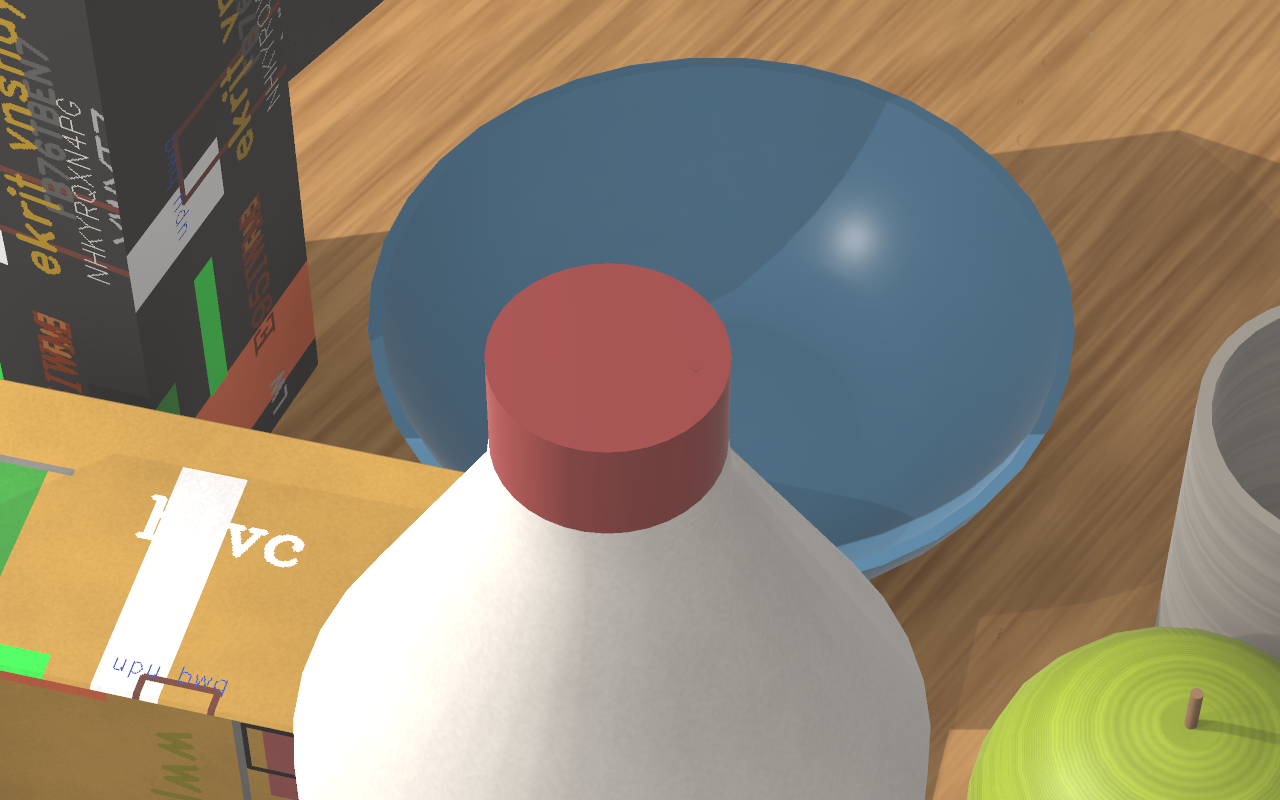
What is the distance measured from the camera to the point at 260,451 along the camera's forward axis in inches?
28.87

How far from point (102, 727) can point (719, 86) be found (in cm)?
23.0

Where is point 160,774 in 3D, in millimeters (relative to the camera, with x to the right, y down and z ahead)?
(-95, 74, 715)

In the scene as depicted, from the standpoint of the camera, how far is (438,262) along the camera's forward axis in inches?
32.29

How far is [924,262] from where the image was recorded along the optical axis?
83.6 cm

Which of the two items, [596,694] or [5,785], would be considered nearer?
[596,694]

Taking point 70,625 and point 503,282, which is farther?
point 503,282

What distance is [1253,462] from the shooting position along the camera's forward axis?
0.786 meters

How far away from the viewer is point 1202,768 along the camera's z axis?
2.247 feet

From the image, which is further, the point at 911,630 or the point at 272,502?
the point at 911,630

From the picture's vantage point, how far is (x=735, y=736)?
462mm

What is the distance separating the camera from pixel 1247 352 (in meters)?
0.750

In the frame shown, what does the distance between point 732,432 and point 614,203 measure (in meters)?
0.064

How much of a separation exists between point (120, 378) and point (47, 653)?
7.9 cm

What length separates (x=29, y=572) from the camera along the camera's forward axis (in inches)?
28.11

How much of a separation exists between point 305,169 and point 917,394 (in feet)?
0.541

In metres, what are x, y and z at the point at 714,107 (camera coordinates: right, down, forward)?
(0.017, -0.068, 0.846)
